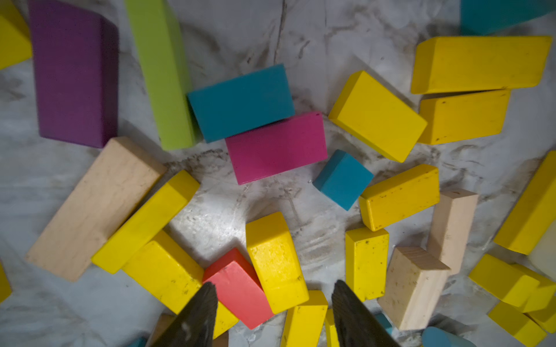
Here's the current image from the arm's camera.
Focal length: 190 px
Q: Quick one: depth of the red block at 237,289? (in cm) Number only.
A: 14.3
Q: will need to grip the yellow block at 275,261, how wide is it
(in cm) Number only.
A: 2.8
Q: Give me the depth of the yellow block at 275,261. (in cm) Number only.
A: 12.6
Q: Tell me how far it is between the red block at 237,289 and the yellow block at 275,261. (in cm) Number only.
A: 4.1
